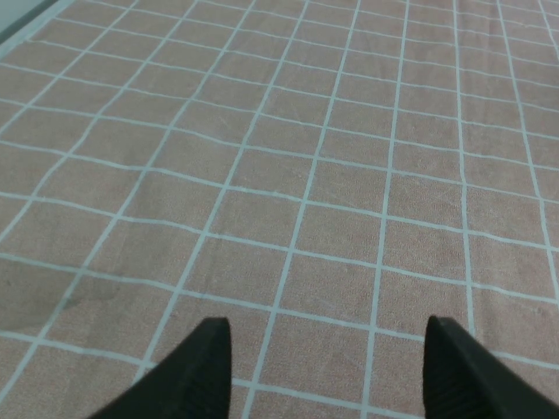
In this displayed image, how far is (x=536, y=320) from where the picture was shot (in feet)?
0.835

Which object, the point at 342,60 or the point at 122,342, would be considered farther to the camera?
the point at 342,60

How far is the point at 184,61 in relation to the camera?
0.404m

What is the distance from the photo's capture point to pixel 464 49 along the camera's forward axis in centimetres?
46.0

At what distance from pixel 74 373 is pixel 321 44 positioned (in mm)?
327

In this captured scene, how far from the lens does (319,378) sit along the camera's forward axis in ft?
0.735

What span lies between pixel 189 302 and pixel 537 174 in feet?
0.789

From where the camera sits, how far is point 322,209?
0.299 meters

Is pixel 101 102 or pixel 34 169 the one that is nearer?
pixel 34 169

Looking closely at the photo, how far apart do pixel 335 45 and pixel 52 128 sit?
0.766ft

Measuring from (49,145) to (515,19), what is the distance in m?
0.445

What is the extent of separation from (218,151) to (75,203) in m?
0.088

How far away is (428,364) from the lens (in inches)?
4.23

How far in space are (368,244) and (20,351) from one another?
0.558ft

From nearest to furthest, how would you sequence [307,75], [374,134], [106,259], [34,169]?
[106,259] → [34,169] → [374,134] → [307,75]

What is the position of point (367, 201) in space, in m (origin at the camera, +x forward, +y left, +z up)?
(0.307, -0.052, 0.005)

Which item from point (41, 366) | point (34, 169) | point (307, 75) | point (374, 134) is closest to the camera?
point (41, 366)

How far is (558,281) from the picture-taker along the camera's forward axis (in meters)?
0.274

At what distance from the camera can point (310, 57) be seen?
425mm

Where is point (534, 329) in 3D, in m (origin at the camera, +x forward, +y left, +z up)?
(0.251, -0.125, -0.059)

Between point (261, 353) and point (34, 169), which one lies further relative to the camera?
point (34, 169)

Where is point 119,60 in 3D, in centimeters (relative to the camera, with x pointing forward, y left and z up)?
(39.8, 11.7, 11.0)

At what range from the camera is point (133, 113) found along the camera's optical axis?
0.351 metres
